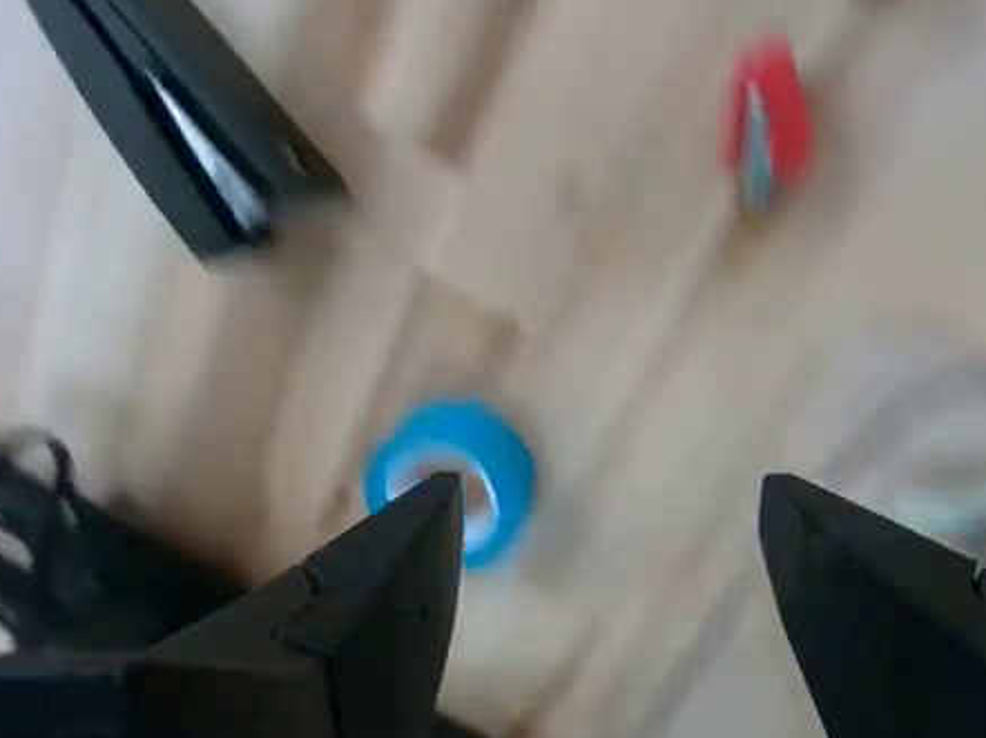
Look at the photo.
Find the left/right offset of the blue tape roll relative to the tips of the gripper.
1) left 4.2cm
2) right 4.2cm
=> 1
